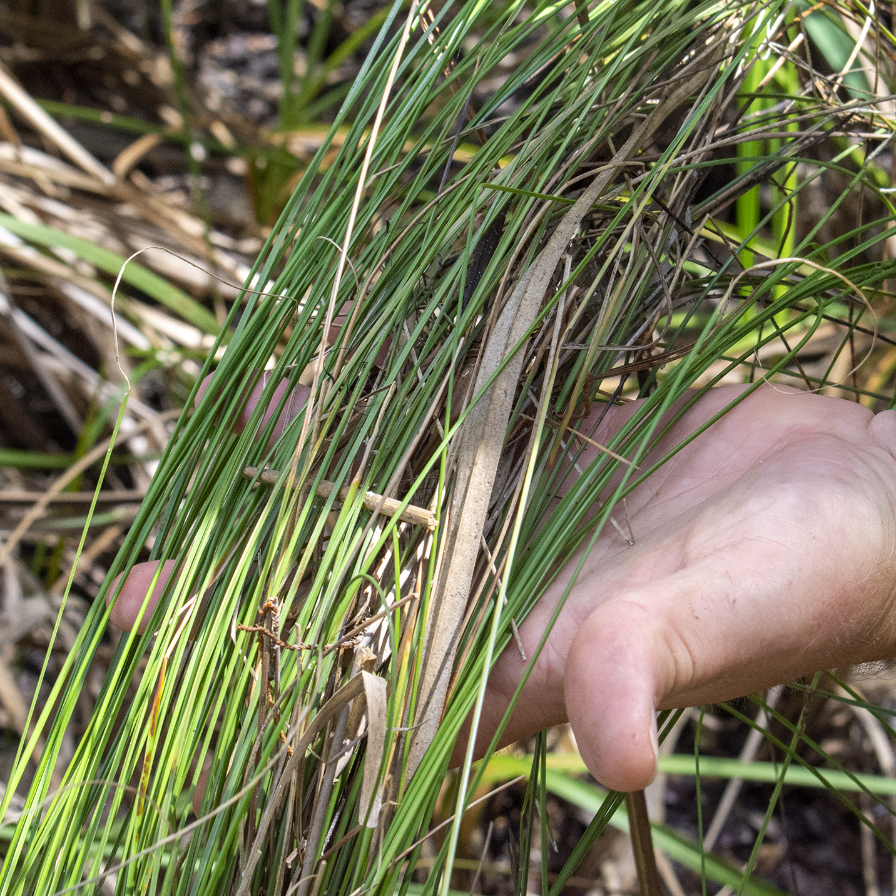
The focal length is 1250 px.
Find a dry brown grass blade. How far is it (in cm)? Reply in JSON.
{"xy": [492, 425], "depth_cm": 27.0}
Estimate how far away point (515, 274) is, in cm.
29.1
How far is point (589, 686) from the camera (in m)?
0.234
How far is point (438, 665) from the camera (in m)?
0.253
